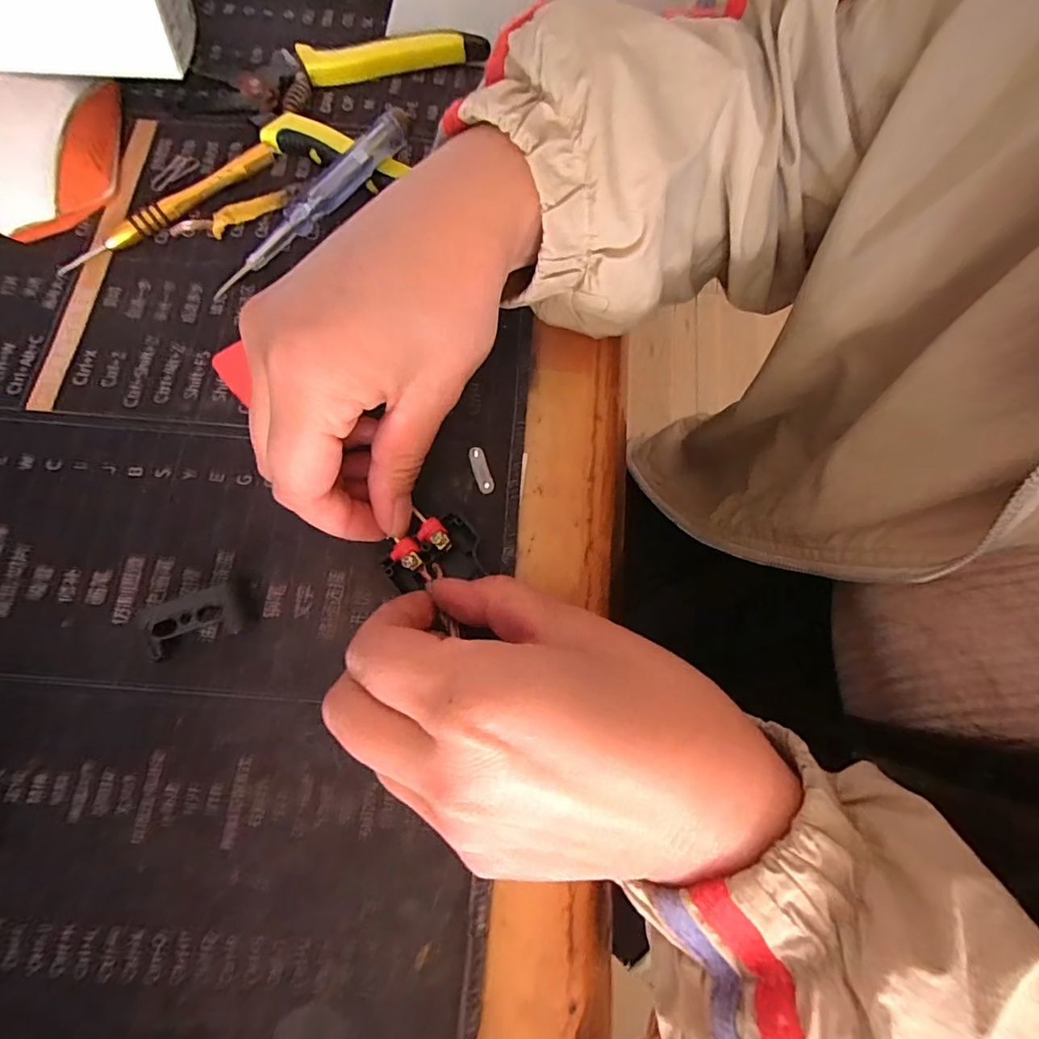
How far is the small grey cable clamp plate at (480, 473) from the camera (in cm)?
22.7
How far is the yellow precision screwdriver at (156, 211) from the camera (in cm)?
25.4
